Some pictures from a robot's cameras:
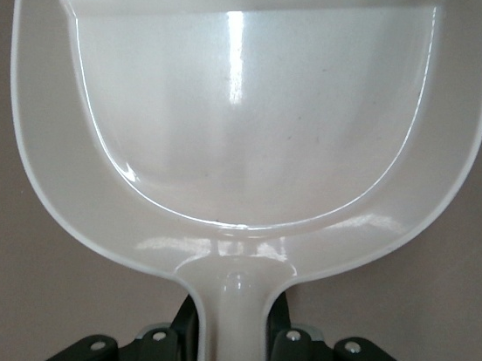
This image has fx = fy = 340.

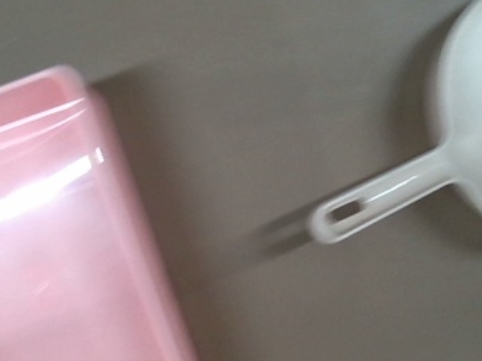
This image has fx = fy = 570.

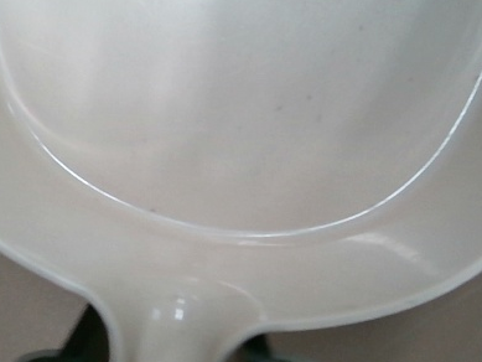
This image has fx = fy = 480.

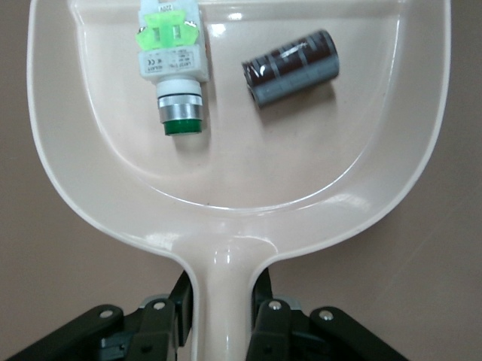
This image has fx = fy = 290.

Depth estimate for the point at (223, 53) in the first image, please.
0.209 m

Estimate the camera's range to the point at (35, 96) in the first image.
0.191 m

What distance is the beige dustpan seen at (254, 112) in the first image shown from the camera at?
0.209 m

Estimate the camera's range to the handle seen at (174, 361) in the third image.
0.138 m

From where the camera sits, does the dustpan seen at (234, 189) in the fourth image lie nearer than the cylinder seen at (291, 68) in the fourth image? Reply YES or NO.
NO

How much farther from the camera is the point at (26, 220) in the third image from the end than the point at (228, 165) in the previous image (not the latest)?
0.317 m

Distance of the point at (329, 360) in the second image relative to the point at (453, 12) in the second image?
0.330 m

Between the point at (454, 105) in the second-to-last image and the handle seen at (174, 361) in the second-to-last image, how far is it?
0.143 m

